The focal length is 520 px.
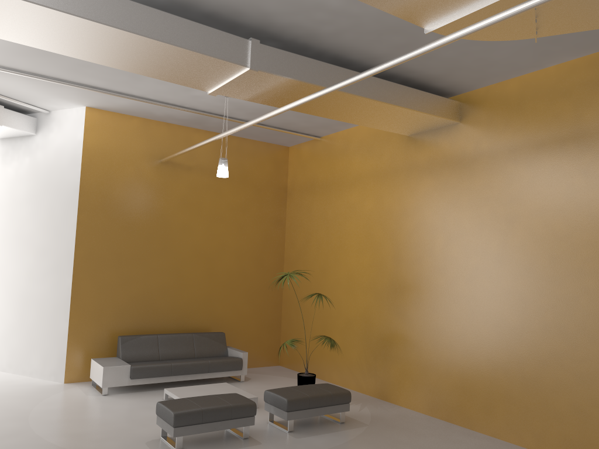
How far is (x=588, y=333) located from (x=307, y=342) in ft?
17.1

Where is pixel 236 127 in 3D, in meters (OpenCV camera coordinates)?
(-0.84, -1.28, 6.87)

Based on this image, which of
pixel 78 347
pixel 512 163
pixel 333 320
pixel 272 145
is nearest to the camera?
pixel 512 163

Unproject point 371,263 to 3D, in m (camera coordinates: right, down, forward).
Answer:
(1.17, 0.65, 8.49)

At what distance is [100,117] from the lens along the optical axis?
8717 millimetres

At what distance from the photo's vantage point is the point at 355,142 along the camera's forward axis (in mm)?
9079

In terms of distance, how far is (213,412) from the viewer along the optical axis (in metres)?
5.69

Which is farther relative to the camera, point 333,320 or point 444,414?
point 333,320

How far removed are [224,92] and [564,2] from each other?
364 cm

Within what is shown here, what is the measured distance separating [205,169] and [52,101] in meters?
2.77

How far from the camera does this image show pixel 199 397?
6.07m

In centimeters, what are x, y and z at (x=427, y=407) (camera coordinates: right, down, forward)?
(180, 257, 728)

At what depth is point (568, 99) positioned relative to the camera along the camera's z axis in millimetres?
5969

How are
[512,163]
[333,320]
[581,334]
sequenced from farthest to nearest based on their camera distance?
[333,320]
[512,163]
[581,334]

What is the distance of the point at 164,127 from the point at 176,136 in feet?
0.92

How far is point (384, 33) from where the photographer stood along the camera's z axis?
5.51 meters

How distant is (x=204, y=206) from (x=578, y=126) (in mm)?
6313

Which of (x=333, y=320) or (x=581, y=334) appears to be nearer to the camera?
(x=581, y=334)

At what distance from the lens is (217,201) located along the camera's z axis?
9.87m

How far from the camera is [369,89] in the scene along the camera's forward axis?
6.27 meters

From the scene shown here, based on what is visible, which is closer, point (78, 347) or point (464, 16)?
point (464, 16)

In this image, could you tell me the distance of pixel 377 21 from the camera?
525 centimetres

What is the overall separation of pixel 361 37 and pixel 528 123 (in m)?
2.39
